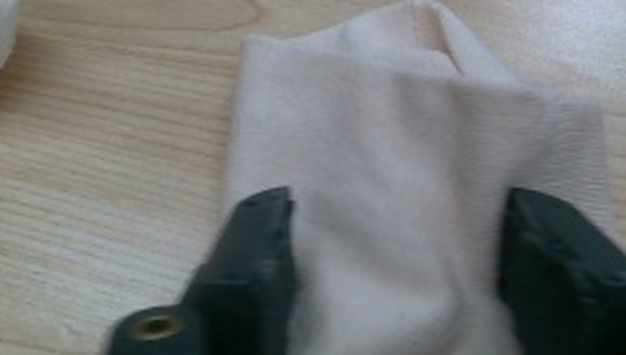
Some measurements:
**Question:** What is the distance between the camera and the spot at 130,64 in cm?
**Answer:** 15

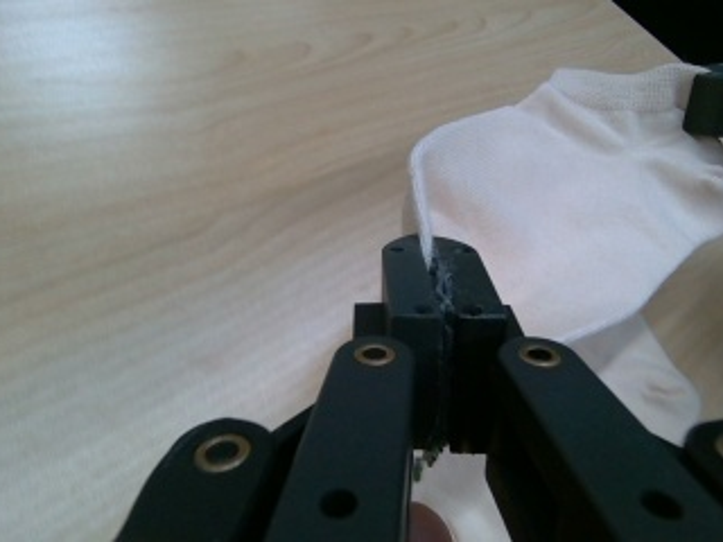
**Question:** What is the distance between the camera and the spot at 55,245 in cm?
**Answer:** 18

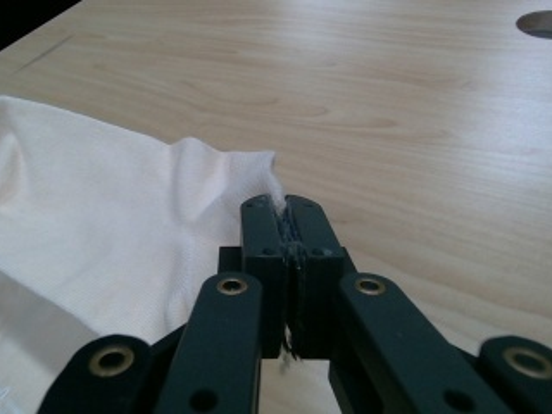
**Question:** What is the distance between the camera and the spot at 402,257 in cm?
**Answer:** 20

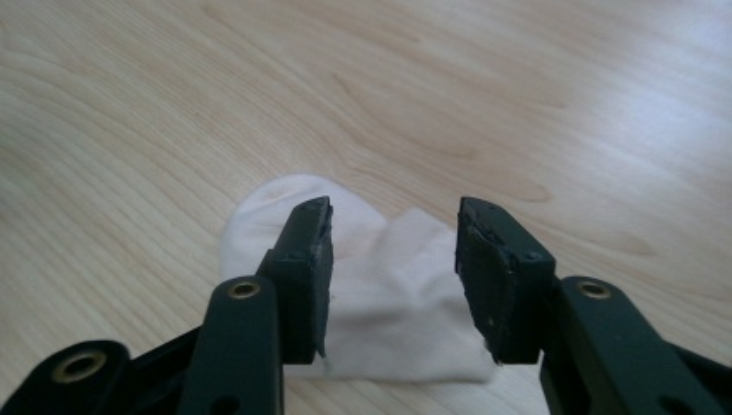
**Question:** What is the distance between the camera and the spot at 527,369 in cm?
**Answer:** 15

